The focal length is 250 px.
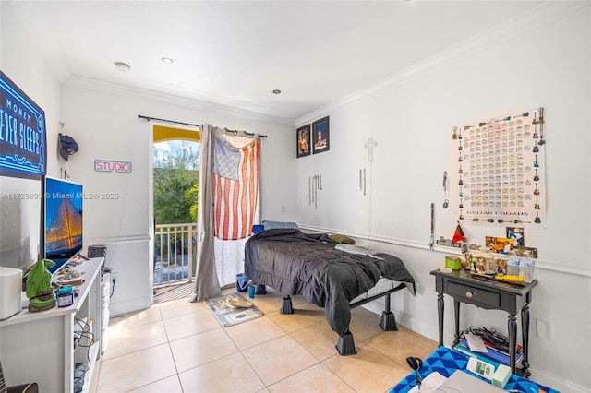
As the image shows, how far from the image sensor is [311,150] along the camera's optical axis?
13.2 feet

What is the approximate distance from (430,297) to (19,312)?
2888 millimetres

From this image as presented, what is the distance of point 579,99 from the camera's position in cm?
166

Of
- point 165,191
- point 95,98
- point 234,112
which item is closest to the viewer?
point 95,98

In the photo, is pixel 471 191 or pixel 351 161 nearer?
pixel 471 191

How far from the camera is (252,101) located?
3480mm

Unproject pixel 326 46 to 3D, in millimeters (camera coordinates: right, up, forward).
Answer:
(269, 1303, 2203)

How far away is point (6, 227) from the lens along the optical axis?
1.52 m

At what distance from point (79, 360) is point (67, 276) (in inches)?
26.5

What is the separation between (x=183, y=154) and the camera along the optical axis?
4.47 m

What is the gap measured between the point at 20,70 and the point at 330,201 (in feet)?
10.6

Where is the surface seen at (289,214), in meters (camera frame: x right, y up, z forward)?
(-0.10, -0.31, 4.32)

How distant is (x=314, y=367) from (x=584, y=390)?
1743 mm

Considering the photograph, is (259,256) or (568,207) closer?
(568,207)

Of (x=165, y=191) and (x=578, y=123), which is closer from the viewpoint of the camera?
(x=578, y=123)

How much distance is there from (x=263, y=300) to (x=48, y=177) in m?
2.53

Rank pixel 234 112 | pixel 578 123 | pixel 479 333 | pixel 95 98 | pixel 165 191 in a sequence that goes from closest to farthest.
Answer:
pixel 578 123
pixel 479 333
pixel 95 98
pixel 234 112
pixel 165 191

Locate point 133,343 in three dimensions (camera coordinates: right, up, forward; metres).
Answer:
(-1.48, -1.34, 2.31)

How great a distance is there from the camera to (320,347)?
88.4 inches

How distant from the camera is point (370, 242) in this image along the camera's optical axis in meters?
3.04

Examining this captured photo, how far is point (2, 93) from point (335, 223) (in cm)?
323

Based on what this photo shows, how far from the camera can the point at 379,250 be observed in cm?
294

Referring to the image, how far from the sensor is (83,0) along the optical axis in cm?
169
